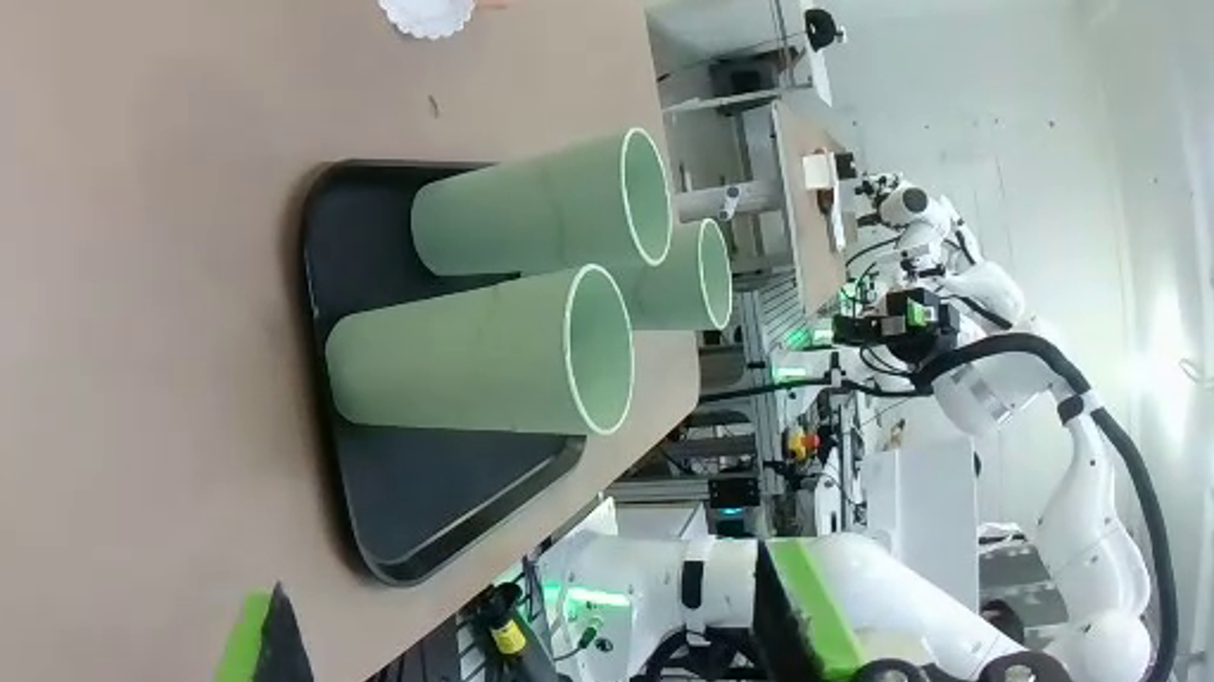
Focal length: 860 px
Which is at less depth: the tray or the cups?
the cups

Compute the real length of the cups.
6.7 inches

How far should the jaws open to grab the cups?
2.9 inches

Measure how far the cups near (481, 350) and the tray near (443, 493) are from each other.
7.5 inches

